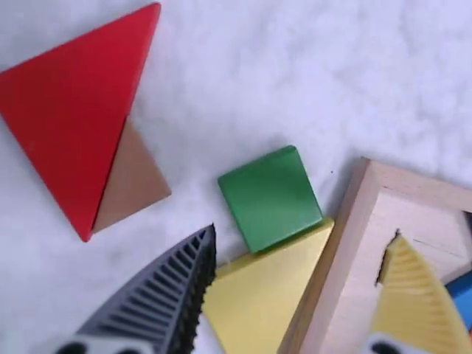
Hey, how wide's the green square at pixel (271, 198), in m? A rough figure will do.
Approx. 0.03 m

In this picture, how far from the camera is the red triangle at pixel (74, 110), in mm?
Approx. 119 mm

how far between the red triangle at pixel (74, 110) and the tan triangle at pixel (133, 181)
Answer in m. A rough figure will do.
Approx. 0.03 m

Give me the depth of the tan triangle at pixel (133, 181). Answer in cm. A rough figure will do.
Approx. 13 cm

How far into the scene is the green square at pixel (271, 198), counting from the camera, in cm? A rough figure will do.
Approx. 14 cm

